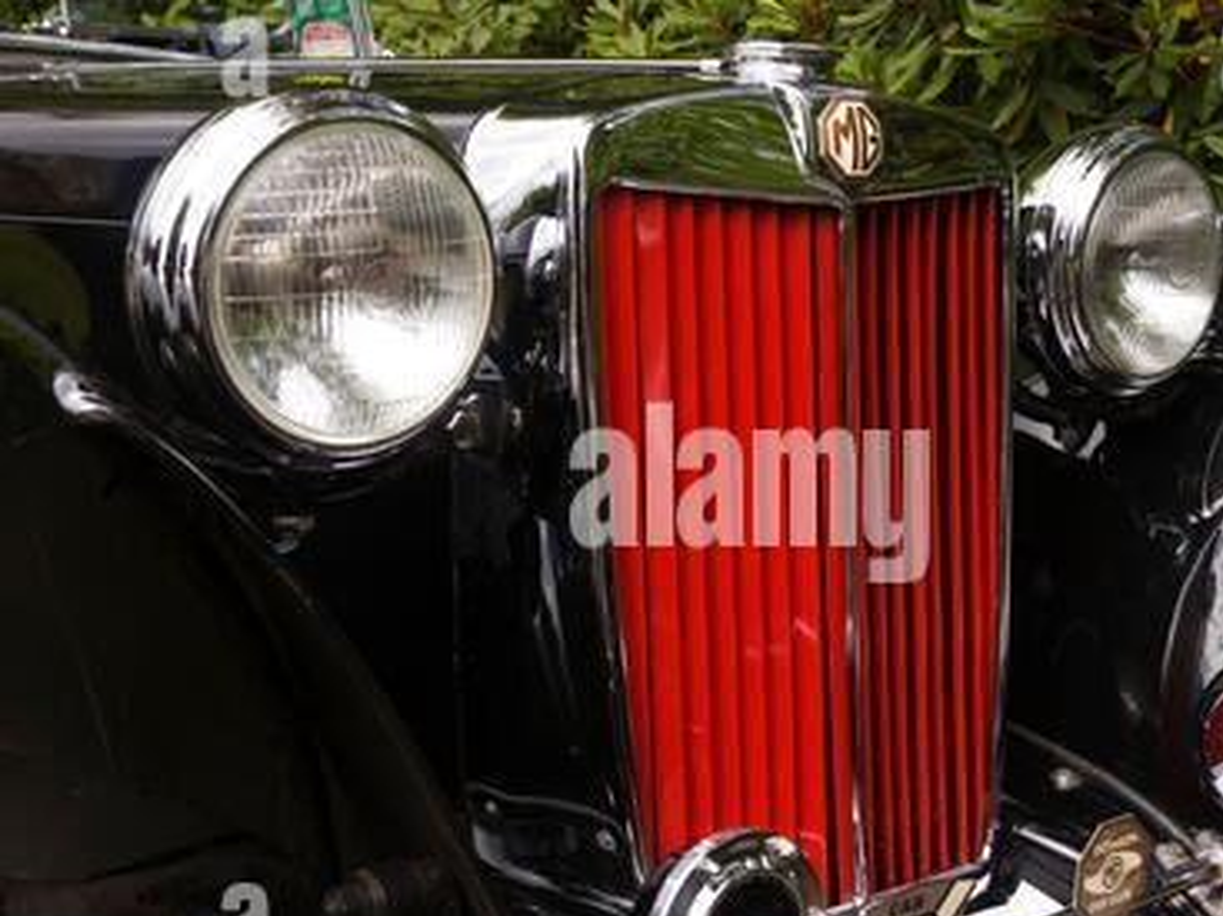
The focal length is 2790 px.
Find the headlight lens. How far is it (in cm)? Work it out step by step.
Pixel: (348, 284)
Endpoints: (331, 448), (368, 121)
Apparent span = √((368 − 331)² + (448 − 121)²) = 329 px
Physical span ≈ 18.2 cm
Depth = focal length × physical span ÷ apparent span = 2790 × 18.2 ÷ 329 = 154.3 cm
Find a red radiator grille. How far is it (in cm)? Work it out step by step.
Pixel: (791, 604)
Endpoints: (791, 211), (831, 897)
Apparent span = √((831 − 791)² + (897 − 211)²) = 687 px
Physical span ≈ 44.2 cm
Depth = focal length × physical span ÷ apparent span = 2790 × 44.2 ÷ 687 = 179.5 cm
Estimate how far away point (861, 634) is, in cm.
181.9
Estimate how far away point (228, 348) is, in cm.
150.7
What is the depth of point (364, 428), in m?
1.56
